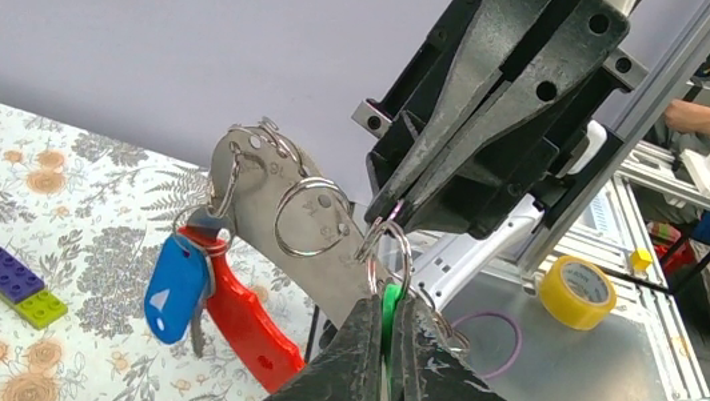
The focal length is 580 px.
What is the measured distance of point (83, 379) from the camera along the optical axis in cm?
54.4

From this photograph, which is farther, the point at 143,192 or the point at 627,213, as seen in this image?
the point at 627,213

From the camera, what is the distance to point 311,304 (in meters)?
0.691

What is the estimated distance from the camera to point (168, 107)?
2.575ft

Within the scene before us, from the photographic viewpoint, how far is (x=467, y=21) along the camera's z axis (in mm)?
223

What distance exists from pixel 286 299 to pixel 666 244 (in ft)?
5.950

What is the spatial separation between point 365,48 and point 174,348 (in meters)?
0.405

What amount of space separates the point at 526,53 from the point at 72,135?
711 millimetres

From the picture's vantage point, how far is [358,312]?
0.130 meters

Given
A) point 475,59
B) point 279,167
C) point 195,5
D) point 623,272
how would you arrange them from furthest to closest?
point 623,272 → point 195,5 → point 475,59 → point 279,167

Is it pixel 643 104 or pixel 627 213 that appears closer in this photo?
pixel 643 104

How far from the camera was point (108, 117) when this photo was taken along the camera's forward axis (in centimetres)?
80.4

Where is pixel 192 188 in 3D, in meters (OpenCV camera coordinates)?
(-0.210, -0.014, 0.773)

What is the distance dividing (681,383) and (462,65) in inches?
31.44

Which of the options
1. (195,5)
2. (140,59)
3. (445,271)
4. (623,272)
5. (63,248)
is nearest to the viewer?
(445,271)

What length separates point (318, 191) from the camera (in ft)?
0.560

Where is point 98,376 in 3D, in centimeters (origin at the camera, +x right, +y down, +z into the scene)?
(-24.1, 16.7, 55.1)

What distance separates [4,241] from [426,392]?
66.5cm

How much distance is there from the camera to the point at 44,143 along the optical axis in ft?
2.463

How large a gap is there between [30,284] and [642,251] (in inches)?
36.26

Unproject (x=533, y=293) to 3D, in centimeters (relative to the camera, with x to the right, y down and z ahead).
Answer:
(26.7, 13.9, 83.0)

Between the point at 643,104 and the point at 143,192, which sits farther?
the point at 143,192

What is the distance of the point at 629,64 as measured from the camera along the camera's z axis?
21.9 centimetres
